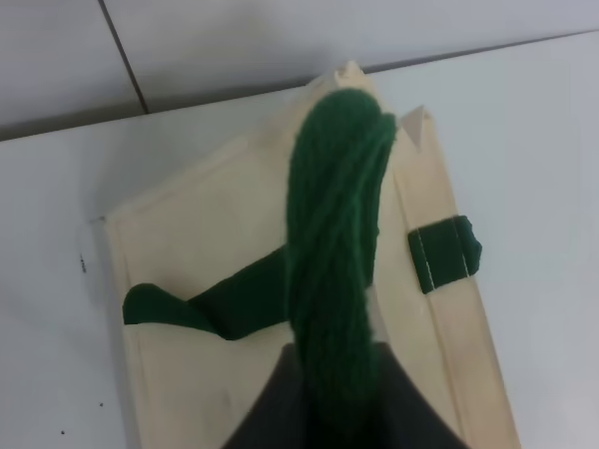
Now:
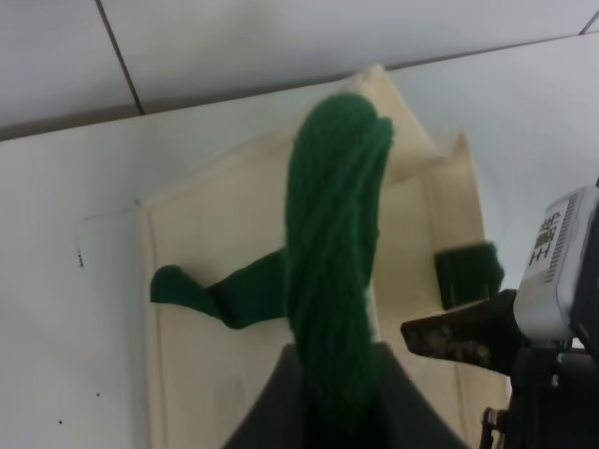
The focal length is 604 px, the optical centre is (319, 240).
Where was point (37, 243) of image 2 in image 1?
[38, 248]
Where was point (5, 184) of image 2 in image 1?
[6, 186]
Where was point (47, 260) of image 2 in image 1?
[48, 265]
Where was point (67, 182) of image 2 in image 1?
[69, 184]
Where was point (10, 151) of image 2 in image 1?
[11, 152]
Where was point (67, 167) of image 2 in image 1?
[69, 168]
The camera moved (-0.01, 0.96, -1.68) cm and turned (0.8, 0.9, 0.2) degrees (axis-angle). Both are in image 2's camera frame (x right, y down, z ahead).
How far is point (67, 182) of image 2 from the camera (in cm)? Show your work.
In image 1: (69, 184)
Lens distortion: small
Without the rotation = (69, 184) rotated by (-0.8, -0.9, -0.2) degrees = (58, 193)
Shift in y = 193 - 182 = 11 px
Pixels from centre = 193 - 240 = -47 px
Depth = (focal length * move down - pixels from centre * move ahead) / shift = (604 * 0.96 - (-47) * (-1.68)) / 11 = (579.84 - 78.96) / 11 = 500.88 / 11 = 45.5 cm
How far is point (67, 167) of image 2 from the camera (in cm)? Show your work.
In image 1: (69, 168)
Lens distortion: small
Without the rotation = (69, 168) rotated by (-0.8, -0.9, -0.2) degrees = (58, 177)
Shift in y = 177 - 167 = 10 px
Pixels from centre = 177 - 240 = -63 px
Depth = (focal length * move down - pixels from centre * move ahead) / shift = (604 * 0.96 - (-63) * (-1.68)) / 10 = (579.84 - 105.84) / 10 = 474 / 10 = 47.4 cm
